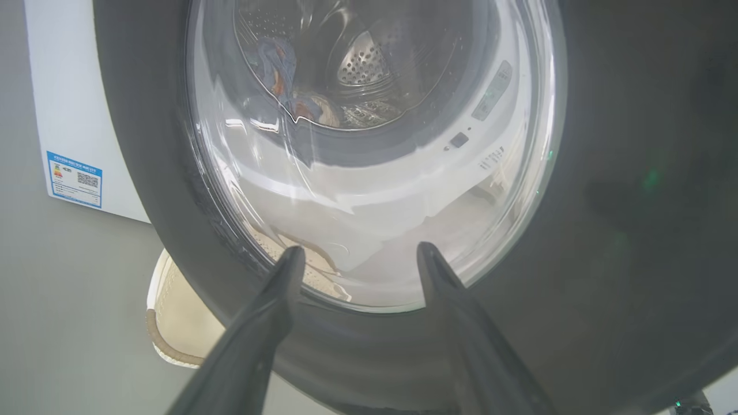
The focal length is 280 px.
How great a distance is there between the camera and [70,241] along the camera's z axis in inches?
17.53

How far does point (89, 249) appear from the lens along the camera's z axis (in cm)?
45.7

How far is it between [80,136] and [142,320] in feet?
0.975

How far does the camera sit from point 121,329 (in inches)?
16.82

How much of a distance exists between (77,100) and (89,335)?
33.8 cm

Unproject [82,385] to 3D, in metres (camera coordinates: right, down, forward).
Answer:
(-0.401, 0.226, 0.361)

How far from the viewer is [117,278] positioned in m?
0.462

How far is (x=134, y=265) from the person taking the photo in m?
0.487

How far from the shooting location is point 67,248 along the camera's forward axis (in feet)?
1.440

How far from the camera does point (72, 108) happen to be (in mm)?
307

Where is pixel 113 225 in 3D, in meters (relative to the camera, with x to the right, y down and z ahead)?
(-0.469, 0.006, 0.490)

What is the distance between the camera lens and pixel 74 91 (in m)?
0.292

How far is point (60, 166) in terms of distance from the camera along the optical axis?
0.363 meters

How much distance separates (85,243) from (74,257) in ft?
0.095

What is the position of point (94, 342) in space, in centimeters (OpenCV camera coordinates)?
(-41.6, 18.0, 39.7)
